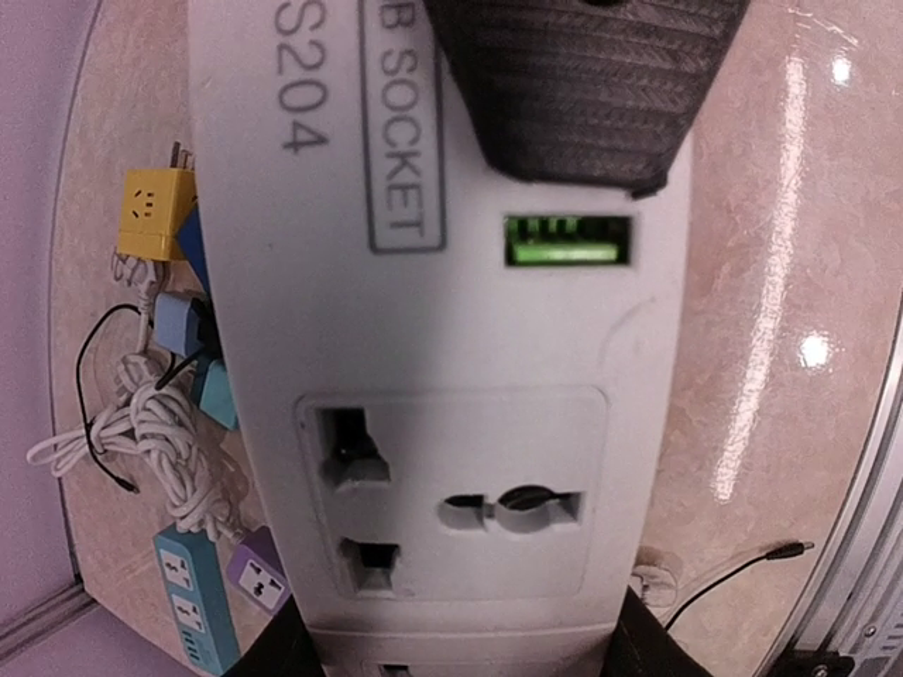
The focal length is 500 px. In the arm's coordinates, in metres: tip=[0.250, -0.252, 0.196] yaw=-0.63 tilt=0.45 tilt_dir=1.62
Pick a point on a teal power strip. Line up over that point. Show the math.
Teal power strip: at (186, 556)
Spot straight below the gripper: (554, 393)
Error right in the picture ≈ -0.282 m
Error up in the picture ≈ -0.150 m
Picture right, in the arm's axes = (cos(yaw), sin(yaw)) = (cos(-0.63), sin(-0.63)) = (0.808, -0.589)
Picture up, in the arm's axes = (-sin(yaw), cos(yaw)) = (0.589, 0.808)
Move = error right · picture right + error up · picture up = -0.282 · (0.808, -0.589) + (-0.150) · (0.589, 0.808) = (-0.316, 0.045) m
New position = tip + move = (0.250, -0.252) + (-0.316, 0.045) = (-0.066, -0.207) m
Length of the move = √((-0.316)² + 0.045²) = 0.319 m
Lined up already (within 0.02 m)? 0.319 ≥ 0.02, so no
